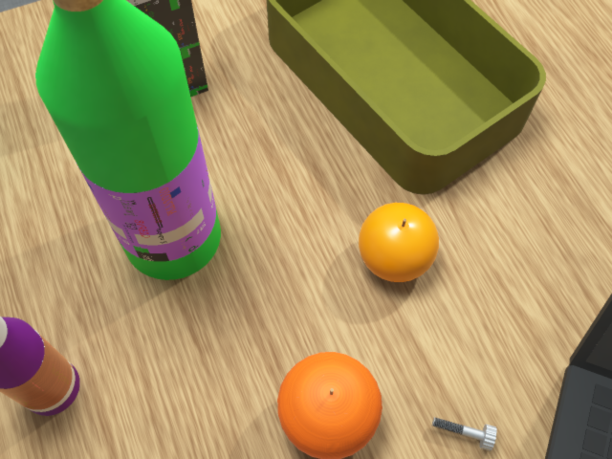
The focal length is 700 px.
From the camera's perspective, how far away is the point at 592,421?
55.2cm

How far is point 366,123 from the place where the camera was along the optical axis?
643mm

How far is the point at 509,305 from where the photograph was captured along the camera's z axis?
0.608m

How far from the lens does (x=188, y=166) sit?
49.1 centimetres

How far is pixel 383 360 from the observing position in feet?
1.922

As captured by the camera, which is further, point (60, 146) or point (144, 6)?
point (60, 146)

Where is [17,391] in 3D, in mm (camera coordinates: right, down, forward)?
(-202, 113, 493)

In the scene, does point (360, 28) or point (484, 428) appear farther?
point (360, 28)

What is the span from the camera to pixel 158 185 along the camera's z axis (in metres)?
0.477

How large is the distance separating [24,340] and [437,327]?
0.326 m

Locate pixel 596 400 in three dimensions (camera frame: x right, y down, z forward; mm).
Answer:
(230, 135, 559)

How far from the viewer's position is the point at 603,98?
0.706 m

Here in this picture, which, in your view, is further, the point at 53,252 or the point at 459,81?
the point at 459,81

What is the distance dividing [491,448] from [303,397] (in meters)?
0.158

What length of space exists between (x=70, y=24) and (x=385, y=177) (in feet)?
1.174

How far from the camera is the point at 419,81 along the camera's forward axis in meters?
0.710

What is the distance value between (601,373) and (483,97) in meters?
0.289
